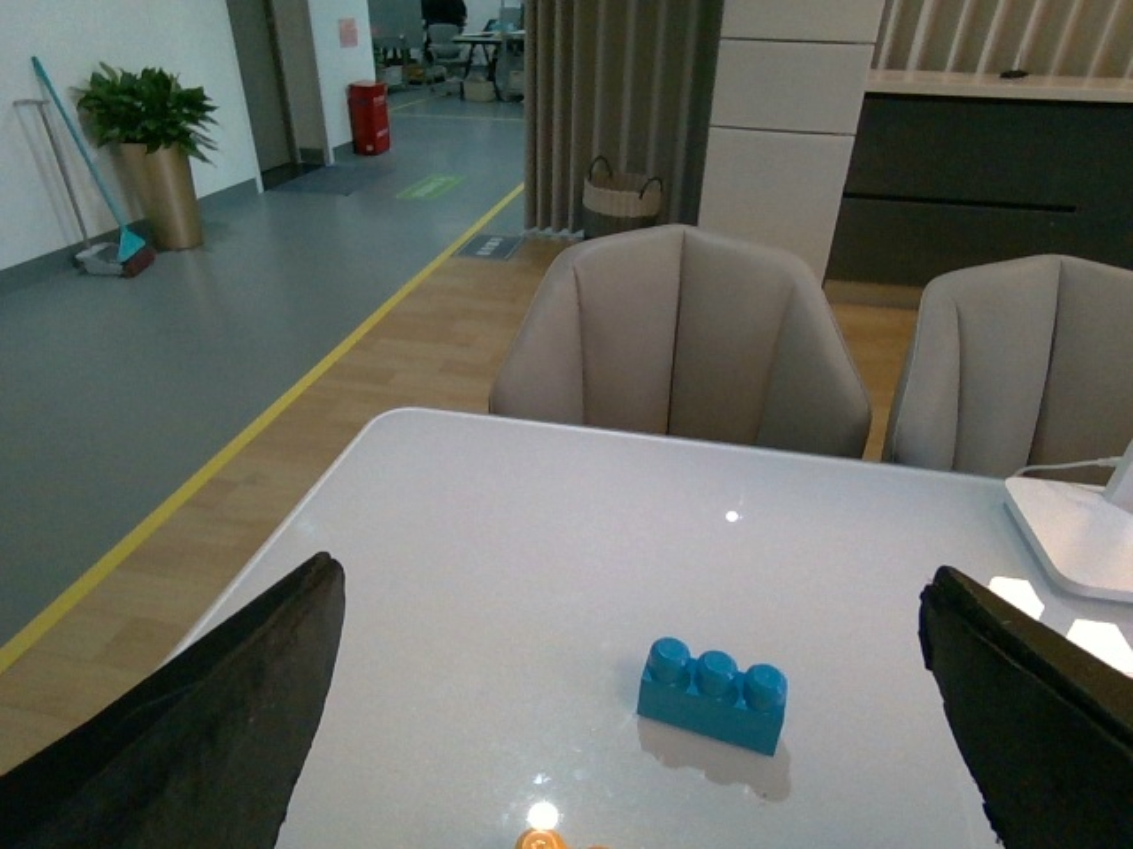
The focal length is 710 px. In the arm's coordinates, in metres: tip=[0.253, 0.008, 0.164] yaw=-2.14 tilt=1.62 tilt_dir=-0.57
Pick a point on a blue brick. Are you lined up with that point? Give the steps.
Blue brick: pixel (712, 696)
Where the gripper would land if lowered straight down: below the picture
Error right in the picture ~ 0.093 m
Error up in the picture ~ 0.245 m
Picture right, in the arm's axes = (cos(yaw), sin(yaw)) = (cos(-2.14), sin(-2.14)) = (-0.539, -0.842)
Picture up, in the arm's axes = (-sin(yaw), cos(yaw)) = (0.842, -0.539)
Move = error right * picture right + error up * picture up = 0.093 * (-0.539, -0.842) + 0.245 * (0.842, -0.539) = (0.156, -0.210) m
Goal = tip + move = (0.253, 0.008) + (0.156, -0.210) = (0.409, -0.202) m
Length of the move = sqrt(0.156**2 + (-0.210)**2) = 0.262 m
Lined up (within 0.02 m)? 0.262 >= 0.02, so no
